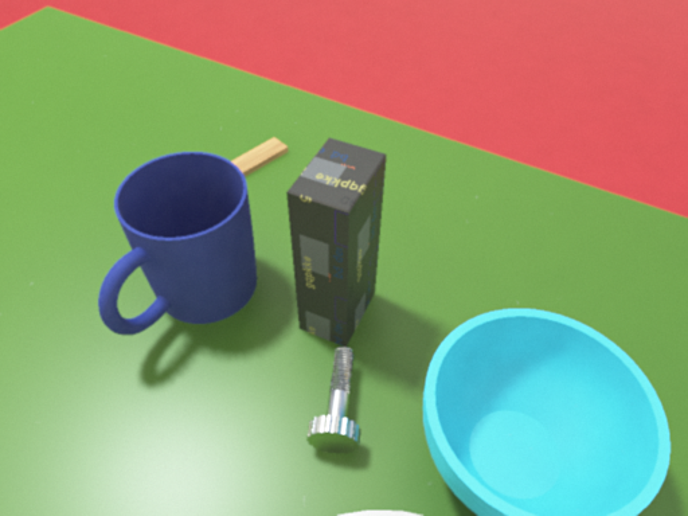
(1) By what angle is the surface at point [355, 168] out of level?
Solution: approx. 0°
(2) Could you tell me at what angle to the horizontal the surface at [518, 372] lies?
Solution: approx. 54°
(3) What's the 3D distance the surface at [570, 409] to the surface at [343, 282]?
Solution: approx. 5.8 inches
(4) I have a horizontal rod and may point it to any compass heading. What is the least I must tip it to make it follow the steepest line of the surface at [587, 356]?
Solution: approx. 84°
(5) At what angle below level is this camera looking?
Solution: approx. 49°
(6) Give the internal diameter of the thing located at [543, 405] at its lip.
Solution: approx. 4.1 inches
